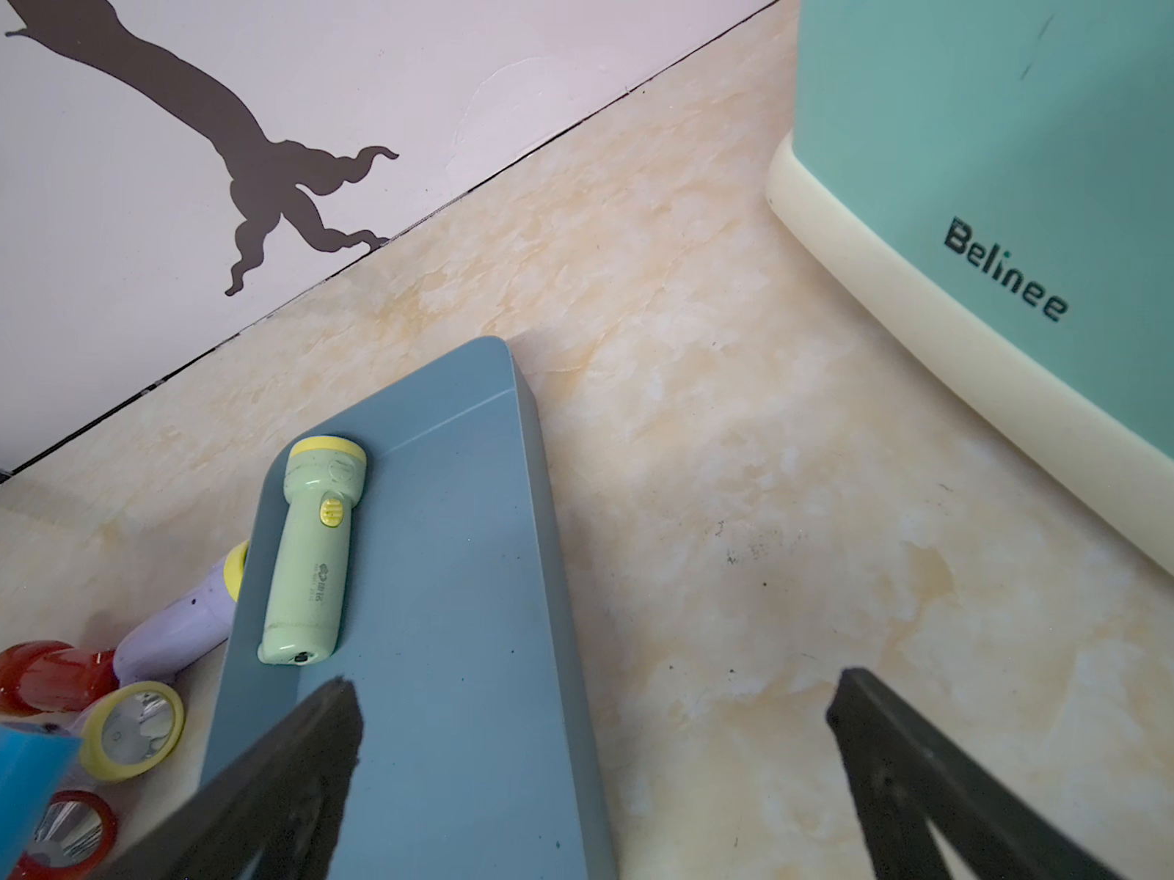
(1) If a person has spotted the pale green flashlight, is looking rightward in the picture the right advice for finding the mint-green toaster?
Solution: yes
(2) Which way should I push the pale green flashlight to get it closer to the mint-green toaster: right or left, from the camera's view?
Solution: right
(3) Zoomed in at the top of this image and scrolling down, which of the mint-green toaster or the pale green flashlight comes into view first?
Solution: the mint-green toaster
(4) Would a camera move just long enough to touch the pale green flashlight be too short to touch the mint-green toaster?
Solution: no
